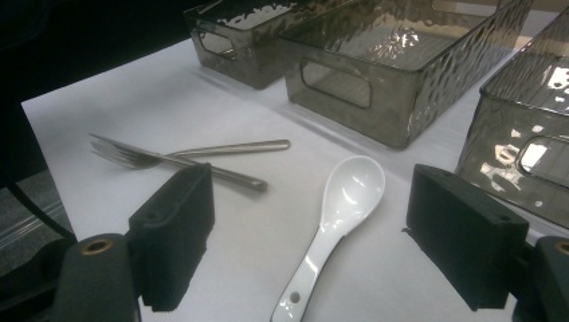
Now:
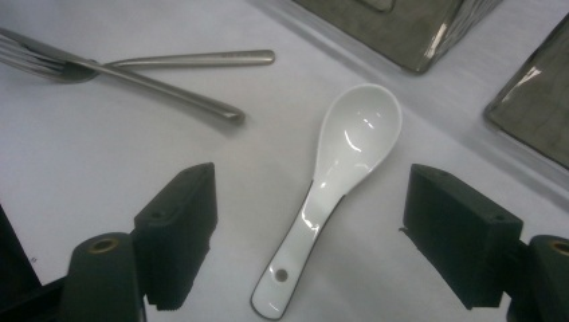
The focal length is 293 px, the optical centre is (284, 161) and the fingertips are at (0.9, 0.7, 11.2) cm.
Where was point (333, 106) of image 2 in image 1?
[333, 173]
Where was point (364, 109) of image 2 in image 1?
[356, 173]
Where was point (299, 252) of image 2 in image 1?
[309, 278]
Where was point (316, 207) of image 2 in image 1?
[321, 245]
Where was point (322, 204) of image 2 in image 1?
[327, 243]
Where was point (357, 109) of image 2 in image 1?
[351, 173]
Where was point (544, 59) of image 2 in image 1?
[479, 129]
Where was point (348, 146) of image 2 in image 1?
[346, 200]
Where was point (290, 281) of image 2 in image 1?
[302, 301]
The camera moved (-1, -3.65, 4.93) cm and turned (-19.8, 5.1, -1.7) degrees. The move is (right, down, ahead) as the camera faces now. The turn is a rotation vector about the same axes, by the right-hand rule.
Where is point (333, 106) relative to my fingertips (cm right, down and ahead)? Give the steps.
In image 1: (333, 173)
Lens distortion: small
Corrected for the turn = (333, 173) rotated by (19.8, -5.1, 1.7) degrees = (309, 70)
Disparity in y = 70 − 106 = -36 px
Pixels from centre = 70 − 161 = -91 px
Depth = (focal length × move down − pixels from centre × move ahead) / disparity = (293 × (-3.65) − (-91) × 4.93) / (-36) = (-1069.45 − (-448.63)) / (-36) = -620.82 / (-36) = 17.2 cm
Right of the camera = (x − centre x) × depth / focal length = (333 − 284) × 17.2 / 293 = 2.9 cm
Down from the camera = (y − centre y) × depth / focal length = (106 − 161) × 17.2 / 293 = -3.2 cm
From the fingertips = (right, down, depth) − fingertips = (2.9, -3.2, 17.2) − (0.9, 0.7, 11.2) = (2.0, -3.9, 6.0) cm
Between the fingers? no
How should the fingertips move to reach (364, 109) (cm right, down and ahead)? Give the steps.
In image 1: (356, 173)
Lens distortion: small
Corrected for the turn = (356, 173) rotated by (19.8, -5.1, 1.7) degrees = (332, 71)
Disparity in y = 71 − 109 = -38 px
Pixels from centre = 71 − 161 = -90 px
Depth = (focal length × move down − pixels from centre × move ahead) / disparity = (293 × (-3.65) − (-90) × 4.93) / (-38) = (-1069.45 − (-443.7)) / (-38) = -625.75 / (-38) = 16.5 cm
Right of the camera = (x − centre x) × depth / focal length = (364 − 284) × 16.5 / 293 = 4.5 cm
Down from the camera = (y − centre y) × depth / focal length = (109 − 161) × 16.5 / 293 = -2.9 cm
From the fingertips = (right, down, depth) − fingertips = (4.5, -2.9, 16.5) − (0.9, 0.7, 11.2) = (3.6, -3.6, 5.3) cm
Between the fingers? no
